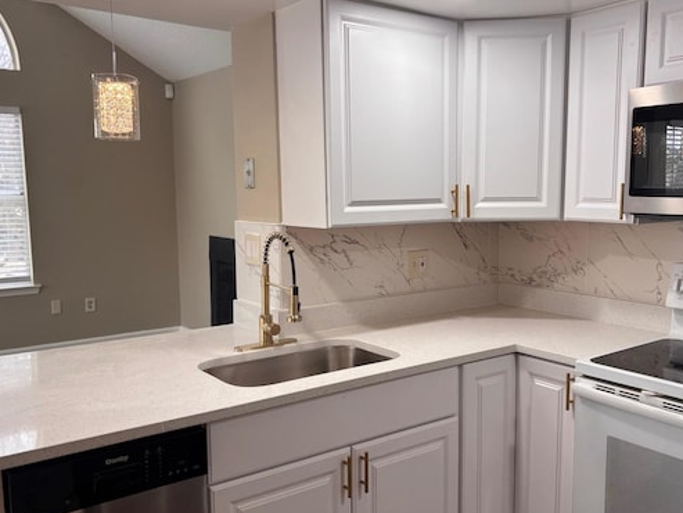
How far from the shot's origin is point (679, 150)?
199cm

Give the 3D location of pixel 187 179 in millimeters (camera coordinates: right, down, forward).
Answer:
(-1450, -727, 6255)

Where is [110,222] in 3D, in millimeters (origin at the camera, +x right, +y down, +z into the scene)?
(-2126, -312, 6127)

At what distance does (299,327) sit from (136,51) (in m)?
4.35

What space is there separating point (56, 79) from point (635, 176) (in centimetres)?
516

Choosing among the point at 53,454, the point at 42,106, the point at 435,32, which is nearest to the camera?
the point at 53,454

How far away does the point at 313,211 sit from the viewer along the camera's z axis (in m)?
2.31

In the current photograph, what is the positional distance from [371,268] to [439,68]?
84 centimetres

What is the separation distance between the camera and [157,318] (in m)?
6.47

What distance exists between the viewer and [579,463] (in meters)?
2.02

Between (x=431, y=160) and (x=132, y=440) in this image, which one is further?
(x=431, y=160)

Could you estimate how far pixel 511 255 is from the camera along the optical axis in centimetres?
303

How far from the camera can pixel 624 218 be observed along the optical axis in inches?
86.4

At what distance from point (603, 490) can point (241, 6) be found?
2.02 meters

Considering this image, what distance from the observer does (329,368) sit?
2436 mm

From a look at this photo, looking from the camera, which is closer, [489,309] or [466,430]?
[466,430]

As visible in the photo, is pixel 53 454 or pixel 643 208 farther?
pixel 643 208

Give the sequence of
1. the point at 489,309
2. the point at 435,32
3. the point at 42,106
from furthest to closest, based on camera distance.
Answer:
the point at 42,106 > the point at 489,309 > the point at 435,32

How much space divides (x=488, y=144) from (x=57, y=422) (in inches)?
68.6

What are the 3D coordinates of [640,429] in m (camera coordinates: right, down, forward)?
(0.88, 0.51, 1.85)

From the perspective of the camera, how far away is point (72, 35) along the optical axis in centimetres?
582

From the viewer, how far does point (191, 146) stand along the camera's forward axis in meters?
6.13

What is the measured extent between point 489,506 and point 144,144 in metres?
5.01
